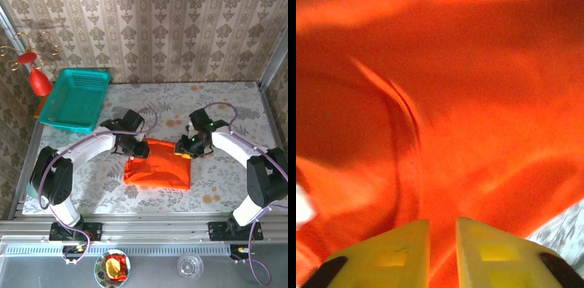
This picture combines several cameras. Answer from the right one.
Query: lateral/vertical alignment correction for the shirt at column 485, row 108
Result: right: 3.2 centimetres and up: 2.2 centimetres
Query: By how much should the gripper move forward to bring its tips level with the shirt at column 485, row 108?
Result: 9.3 centimetres
